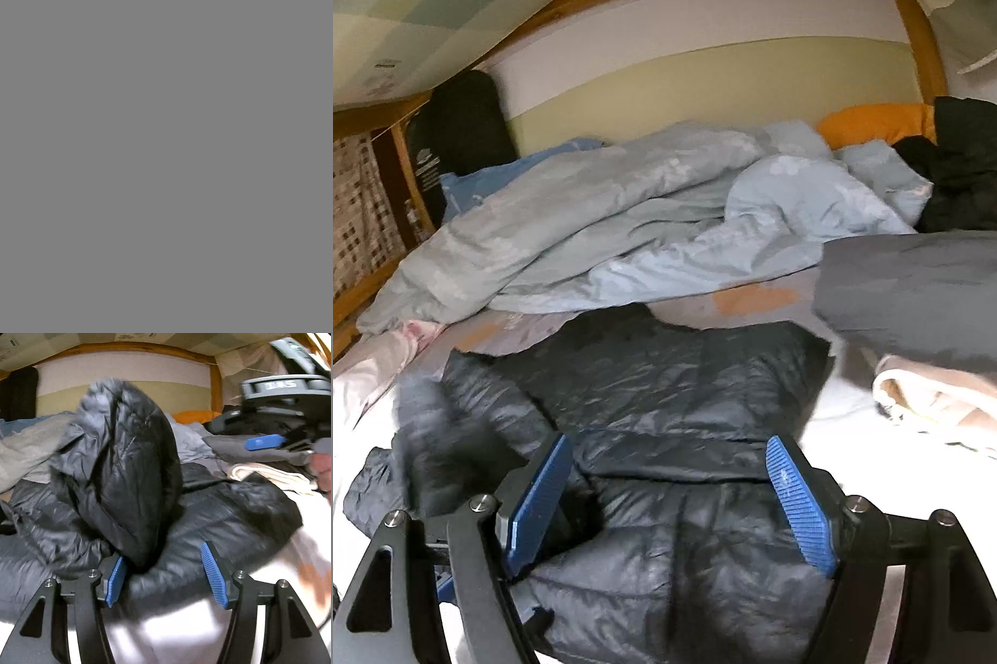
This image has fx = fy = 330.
Camera-to-orange pillow located at (x=875, y=123) range?
626 mm
Estimate, in the real 3D scene, the distance from the jacket located at (x=682, y=394) to the rumpled light blue duvet located at (x=615, y=222).
497 mm
Depth estimate for the jacket located at (x=682, y=394), please.
279 mm
What's the depth to the rumpled light blue duvet located at (x=615, y=222)?
670 mm
Please compute the straight-line distance between the point at (x=656, y=519) and the orange pillow located at (x=875, y=123).
998 mm
So how far away from us is the point at (x=656, y=519) in this picture?
171 mm
Quick one: the point at (x=579, y=487) or the point at (x=621, y=334), which is farther out from the camera?
The point at (x=621, y=334)
How far does the point at (x=629, y=549) lie from the point of view of this shot?
157 mm
